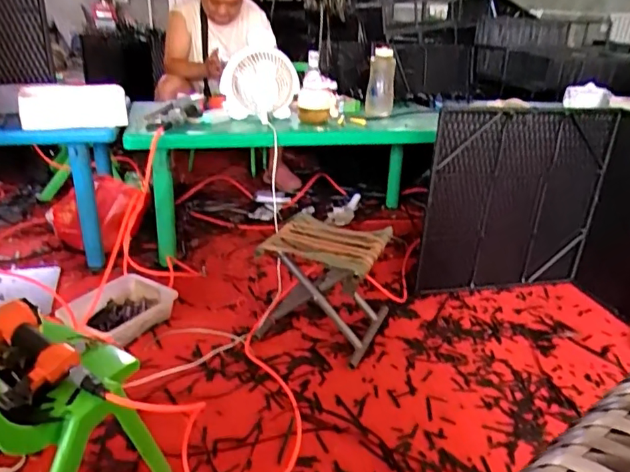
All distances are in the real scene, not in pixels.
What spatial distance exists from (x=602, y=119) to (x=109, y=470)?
161.2 centimetres

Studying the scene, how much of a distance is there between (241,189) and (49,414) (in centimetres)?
185.1

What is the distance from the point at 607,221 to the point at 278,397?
4.074ft

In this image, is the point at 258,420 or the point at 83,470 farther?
the point at 258,420

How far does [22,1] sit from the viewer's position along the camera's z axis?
173.6cm

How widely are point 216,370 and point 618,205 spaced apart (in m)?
1.373

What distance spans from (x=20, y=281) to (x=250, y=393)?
2.547 ft

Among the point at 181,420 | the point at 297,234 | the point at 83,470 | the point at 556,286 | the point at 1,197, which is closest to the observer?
the point at 83,470

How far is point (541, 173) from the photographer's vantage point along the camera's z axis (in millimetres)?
1625

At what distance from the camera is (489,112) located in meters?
1.473

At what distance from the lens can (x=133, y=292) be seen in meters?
1.544

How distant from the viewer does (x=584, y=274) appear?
181.4cm

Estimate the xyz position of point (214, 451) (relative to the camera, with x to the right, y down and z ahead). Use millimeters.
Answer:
(-208, 445, 1073)

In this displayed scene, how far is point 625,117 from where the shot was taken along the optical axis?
1565mm

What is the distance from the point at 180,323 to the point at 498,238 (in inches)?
40.58

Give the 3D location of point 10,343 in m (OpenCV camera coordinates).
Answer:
(-0.518, 0.183, 0.886)

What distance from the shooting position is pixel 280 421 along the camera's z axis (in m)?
1.129

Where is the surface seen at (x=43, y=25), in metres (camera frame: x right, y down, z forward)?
(-0.920, -0.712, 1.759)

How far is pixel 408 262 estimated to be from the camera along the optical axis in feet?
6.030

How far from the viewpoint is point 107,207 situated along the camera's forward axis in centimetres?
200.4

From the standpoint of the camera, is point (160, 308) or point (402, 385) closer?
point (402, 385)

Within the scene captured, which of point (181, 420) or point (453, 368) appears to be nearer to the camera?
point (181, 420)

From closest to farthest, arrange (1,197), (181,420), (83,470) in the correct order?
(83,470), (181,420), (1,197)
